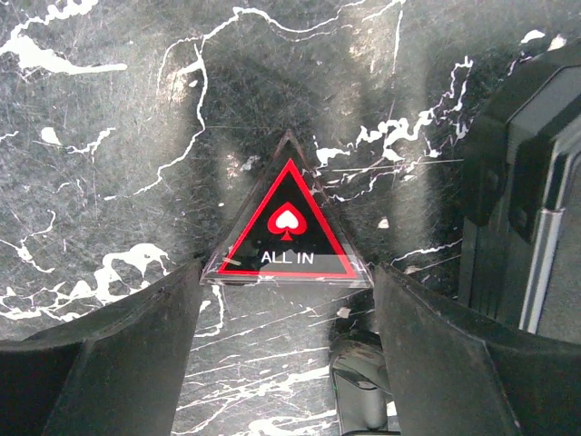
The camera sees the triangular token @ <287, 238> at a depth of fourteen centimetres.
